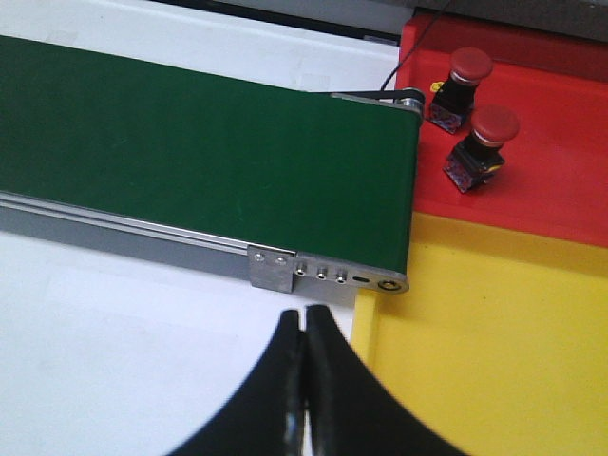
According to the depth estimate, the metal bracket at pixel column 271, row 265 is 33.6 cm from the camera.
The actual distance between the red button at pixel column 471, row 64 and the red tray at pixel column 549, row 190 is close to 14.0 cm.
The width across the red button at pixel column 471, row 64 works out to 3.6 cm.
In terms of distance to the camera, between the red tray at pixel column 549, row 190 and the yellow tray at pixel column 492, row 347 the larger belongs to the red tray.
